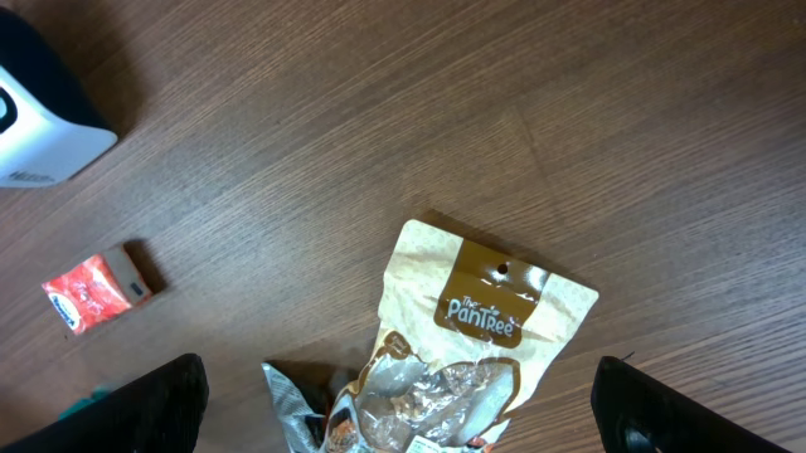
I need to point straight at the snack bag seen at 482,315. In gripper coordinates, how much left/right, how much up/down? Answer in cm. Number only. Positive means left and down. (-5.9, 10.9)
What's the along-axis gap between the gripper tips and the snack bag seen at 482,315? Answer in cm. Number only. 16.8
